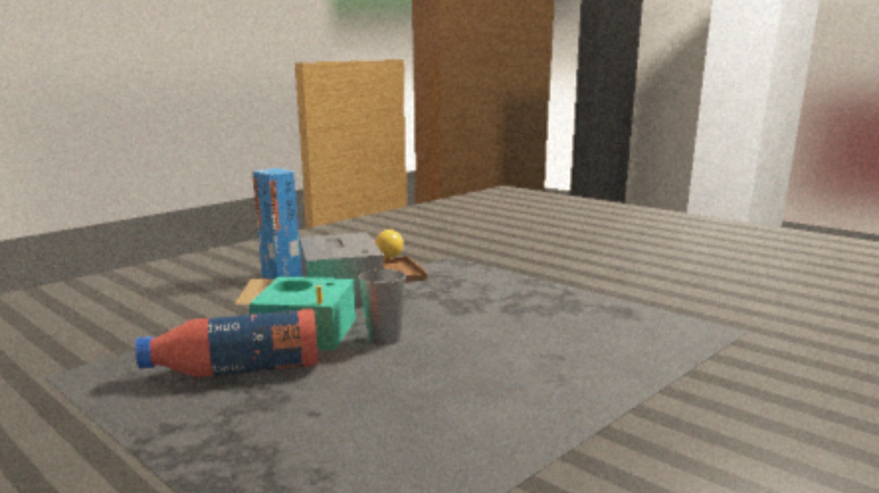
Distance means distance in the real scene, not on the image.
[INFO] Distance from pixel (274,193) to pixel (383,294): 28.5 centimetres
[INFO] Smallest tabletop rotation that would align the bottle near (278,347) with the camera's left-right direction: 14°
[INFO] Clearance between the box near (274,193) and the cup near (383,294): 23.4 centimetres
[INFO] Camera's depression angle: 15°
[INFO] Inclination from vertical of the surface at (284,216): 1°
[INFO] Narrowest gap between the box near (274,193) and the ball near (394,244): 12.8 centimetres
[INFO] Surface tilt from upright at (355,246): 89°
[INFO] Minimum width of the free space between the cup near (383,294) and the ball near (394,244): 28.0 centimetres
